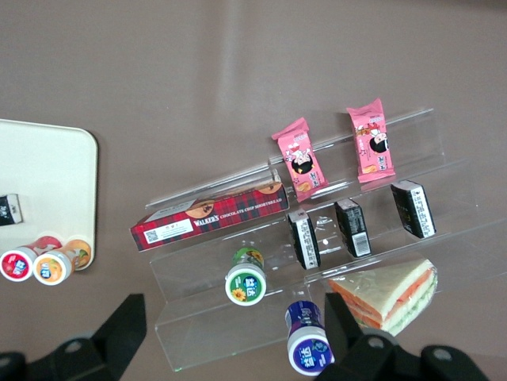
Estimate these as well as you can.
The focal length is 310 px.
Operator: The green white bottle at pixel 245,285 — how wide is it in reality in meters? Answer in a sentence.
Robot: In reality, the green white bottle at pixel 245,285 is 0.050 m wide.
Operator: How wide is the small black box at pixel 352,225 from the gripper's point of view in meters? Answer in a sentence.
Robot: The physical width of the small black box at pixel 352,225 comes out to 0.035 m.
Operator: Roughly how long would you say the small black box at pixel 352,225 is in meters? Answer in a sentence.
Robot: Taking its longest dimension, the small black box at pixel 352,225 measures about 0.082 m.
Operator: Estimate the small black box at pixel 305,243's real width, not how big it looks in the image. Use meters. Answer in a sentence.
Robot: From the image, the width of the small black box at pixel 305,243 is estimated at 0.032 m.
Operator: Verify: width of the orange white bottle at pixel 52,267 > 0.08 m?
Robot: No
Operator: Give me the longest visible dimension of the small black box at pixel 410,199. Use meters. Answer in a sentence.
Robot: The longest side of the small black box at pixel 410,199 is approximately 0.083 m.
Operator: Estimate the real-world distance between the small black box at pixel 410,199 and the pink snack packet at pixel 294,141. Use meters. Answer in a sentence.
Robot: The estimated distance from the pink snack packet at pixel 294,141 to the small black box at pixel 410,199 is 0.186 m.
